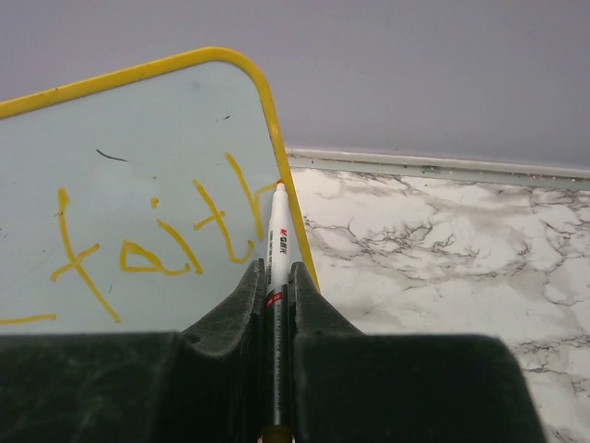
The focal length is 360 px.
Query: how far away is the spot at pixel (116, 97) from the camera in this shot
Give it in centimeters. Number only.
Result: 15.3
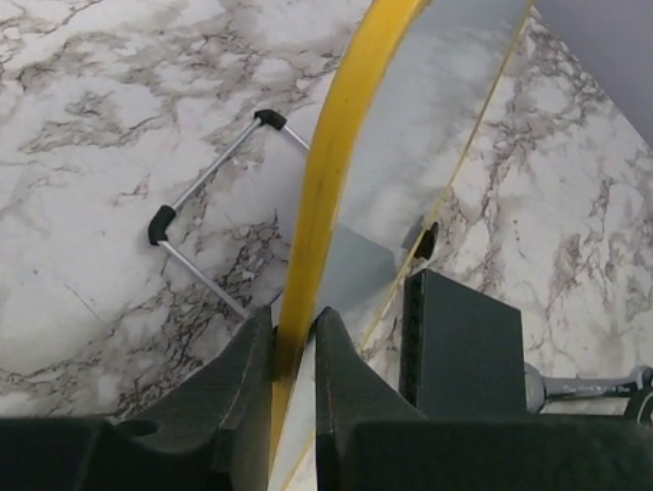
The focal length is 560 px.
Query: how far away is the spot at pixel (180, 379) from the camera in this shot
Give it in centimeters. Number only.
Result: 31.5
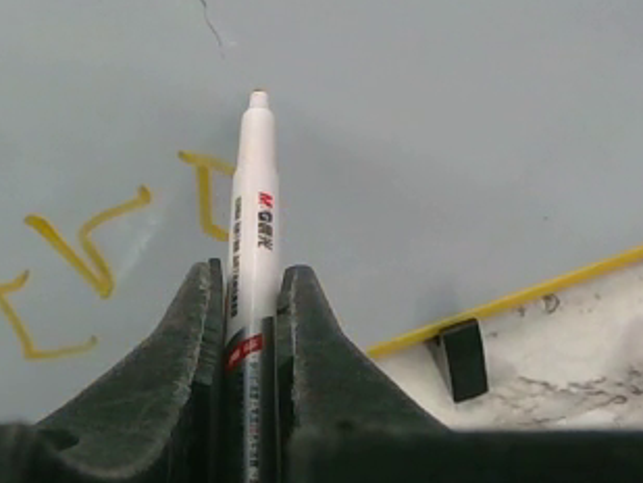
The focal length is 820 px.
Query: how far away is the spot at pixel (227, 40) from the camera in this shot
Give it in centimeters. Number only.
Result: 19.3
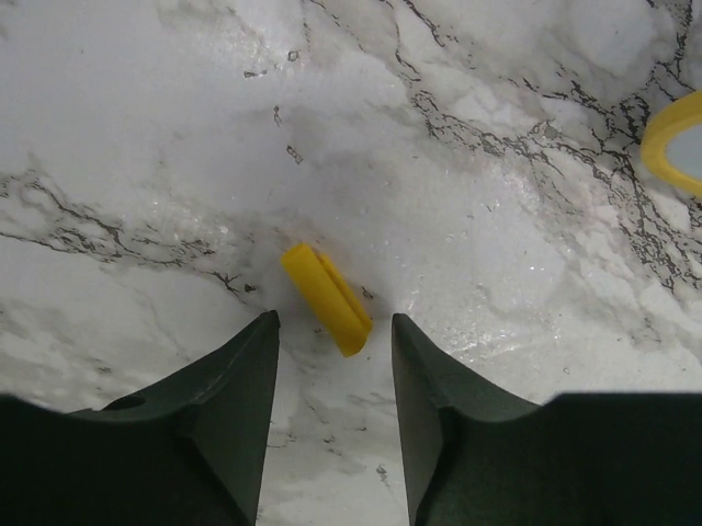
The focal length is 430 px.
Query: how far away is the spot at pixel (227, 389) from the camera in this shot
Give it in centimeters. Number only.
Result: 8.7
